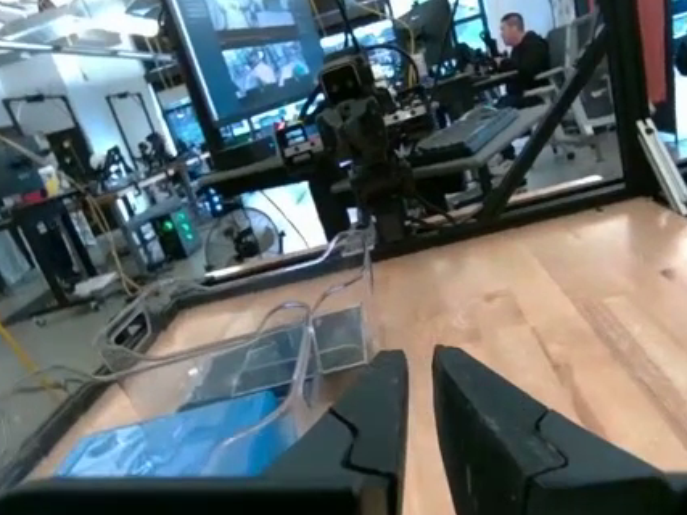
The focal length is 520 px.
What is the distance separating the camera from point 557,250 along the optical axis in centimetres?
62.9

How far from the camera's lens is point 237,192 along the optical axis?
53.09 inches

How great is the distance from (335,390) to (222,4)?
1.148 m

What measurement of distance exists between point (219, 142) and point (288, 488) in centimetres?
133.9

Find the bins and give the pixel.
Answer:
[259,366]

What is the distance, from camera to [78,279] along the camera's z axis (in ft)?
15.048

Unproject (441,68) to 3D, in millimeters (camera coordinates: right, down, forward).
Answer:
(637, -1220, 3366)

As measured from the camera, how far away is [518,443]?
6.3 centimetres

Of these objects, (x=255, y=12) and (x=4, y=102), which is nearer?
(x=255, y=12)

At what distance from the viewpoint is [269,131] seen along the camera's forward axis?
1.403 meters

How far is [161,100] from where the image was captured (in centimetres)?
496.4

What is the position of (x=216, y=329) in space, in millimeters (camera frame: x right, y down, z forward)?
(-173, 98, 717)

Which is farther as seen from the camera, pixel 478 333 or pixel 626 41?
pixel 626 41

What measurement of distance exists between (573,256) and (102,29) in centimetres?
528.3

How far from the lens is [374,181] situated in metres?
0.752

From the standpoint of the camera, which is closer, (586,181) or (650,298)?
(650,298)

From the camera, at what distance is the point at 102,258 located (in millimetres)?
4709

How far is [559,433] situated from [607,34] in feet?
2.445
